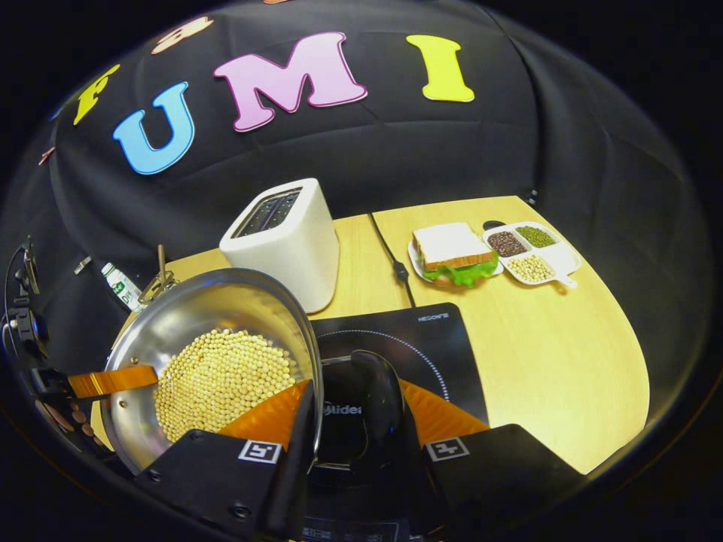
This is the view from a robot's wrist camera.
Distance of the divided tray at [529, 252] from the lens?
about 34.2 centimetres
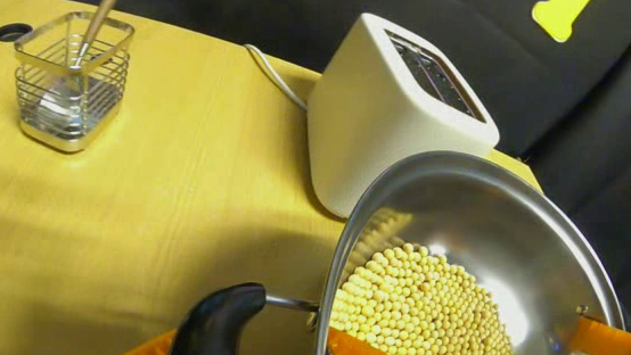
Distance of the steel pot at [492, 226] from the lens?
about 24.2 centimetres
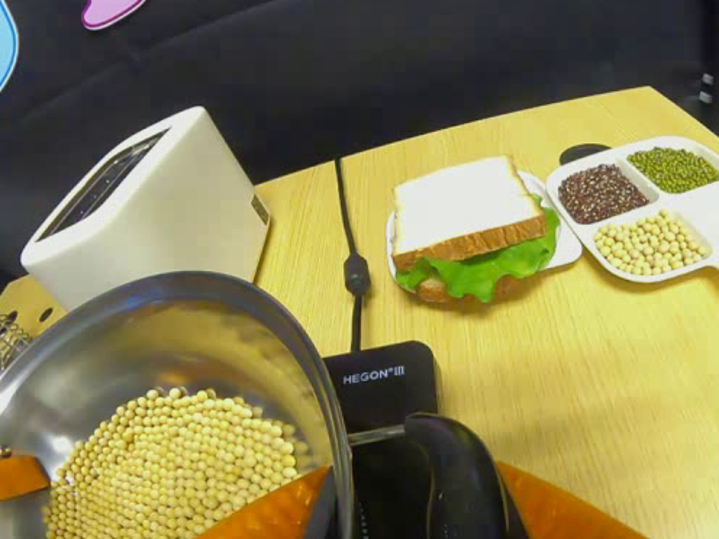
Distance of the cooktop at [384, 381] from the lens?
about 23.6 centimetres
